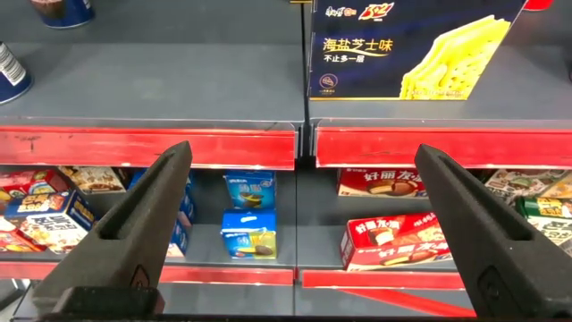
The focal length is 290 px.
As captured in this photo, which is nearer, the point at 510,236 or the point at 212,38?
the point at 510,236

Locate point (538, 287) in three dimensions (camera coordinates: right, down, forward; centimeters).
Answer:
(5.7, 2.8, 6.6)

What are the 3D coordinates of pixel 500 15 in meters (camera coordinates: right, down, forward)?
(0.154, -0.106, 0.209)

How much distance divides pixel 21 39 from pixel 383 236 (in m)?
0.56

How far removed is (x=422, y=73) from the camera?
24.6cm

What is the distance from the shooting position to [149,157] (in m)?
0.27

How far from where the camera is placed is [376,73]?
0.810 ft

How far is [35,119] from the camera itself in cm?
25.5

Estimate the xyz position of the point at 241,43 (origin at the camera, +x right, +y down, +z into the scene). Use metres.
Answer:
(-0.048, -0.130, 0.321)

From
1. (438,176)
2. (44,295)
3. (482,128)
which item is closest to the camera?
(44,295)

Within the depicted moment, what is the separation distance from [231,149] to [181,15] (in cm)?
21.2

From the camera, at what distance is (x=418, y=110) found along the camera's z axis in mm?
258

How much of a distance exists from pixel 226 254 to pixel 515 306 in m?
0.52

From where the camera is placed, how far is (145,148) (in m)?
0.26

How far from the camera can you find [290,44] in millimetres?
318

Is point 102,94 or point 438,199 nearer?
point 438,199

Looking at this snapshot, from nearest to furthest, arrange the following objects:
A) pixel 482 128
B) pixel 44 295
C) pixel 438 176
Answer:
pixel 44 295 < pixel 438 176 < pixel 482 128

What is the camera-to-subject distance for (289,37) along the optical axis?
0.33 m

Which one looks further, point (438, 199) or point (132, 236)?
point (438, 199)

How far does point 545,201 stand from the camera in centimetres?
47.1

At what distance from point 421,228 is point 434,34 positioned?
35.3 cm

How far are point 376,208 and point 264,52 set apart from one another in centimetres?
42.8

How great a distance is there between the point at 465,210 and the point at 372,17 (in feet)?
0.56
